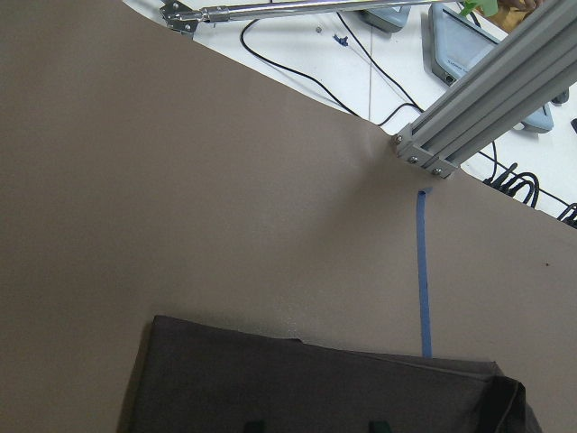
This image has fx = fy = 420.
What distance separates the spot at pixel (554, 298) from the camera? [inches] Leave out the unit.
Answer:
18.0
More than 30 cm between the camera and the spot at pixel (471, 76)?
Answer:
Yes.
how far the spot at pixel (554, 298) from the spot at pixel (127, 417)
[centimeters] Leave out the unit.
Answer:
44.4
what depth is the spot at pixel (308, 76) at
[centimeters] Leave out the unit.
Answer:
60.4
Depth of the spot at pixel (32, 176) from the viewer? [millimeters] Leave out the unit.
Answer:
265
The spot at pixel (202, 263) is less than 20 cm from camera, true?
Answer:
No.
